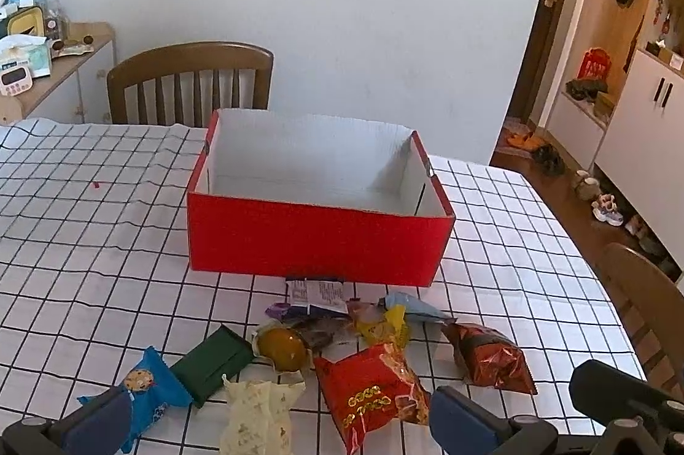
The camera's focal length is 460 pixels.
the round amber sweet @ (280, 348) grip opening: 3.6 cm
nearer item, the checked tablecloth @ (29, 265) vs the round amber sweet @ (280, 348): the round amber sweet
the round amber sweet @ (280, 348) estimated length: 5.3 cm
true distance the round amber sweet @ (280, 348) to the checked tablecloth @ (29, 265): 32.9 cm
